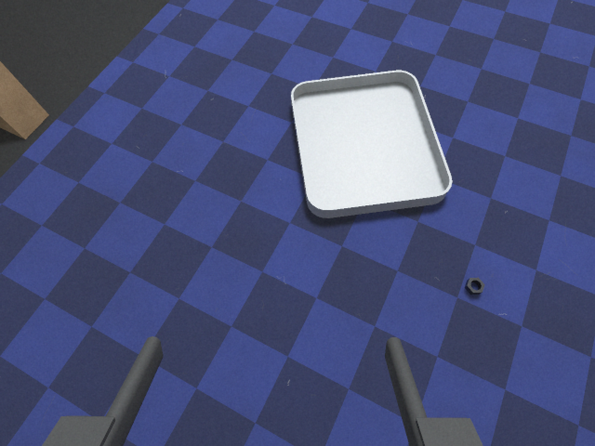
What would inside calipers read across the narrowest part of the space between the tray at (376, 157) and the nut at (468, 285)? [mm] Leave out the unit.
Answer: 57
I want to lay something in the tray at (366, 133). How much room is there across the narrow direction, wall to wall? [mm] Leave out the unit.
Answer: 98
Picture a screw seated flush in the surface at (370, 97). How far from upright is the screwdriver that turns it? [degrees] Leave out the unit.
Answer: 0
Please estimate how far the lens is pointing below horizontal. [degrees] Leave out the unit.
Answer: 65
